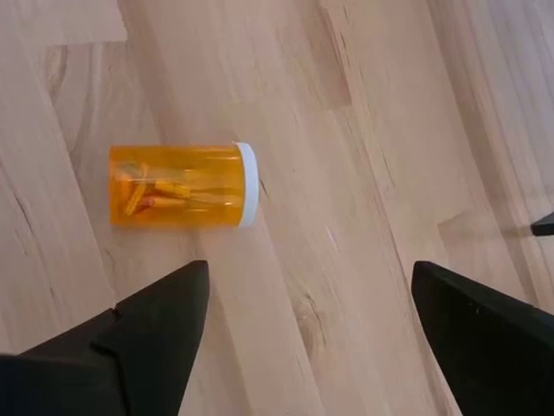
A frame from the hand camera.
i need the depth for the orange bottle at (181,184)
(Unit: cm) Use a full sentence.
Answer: From the viewpoint of this photo, the orange bottle at (181,184) is 18.3 centimetres away.
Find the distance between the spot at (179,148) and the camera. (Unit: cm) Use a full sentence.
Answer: The spot at (179,148) lies at roughly 18.6 centimetres from the camera.
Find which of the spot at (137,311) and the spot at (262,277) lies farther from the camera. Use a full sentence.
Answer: Out of the spot at (137,311) and the spot at (262,277), the one further from the camera is the spot at (262,277).
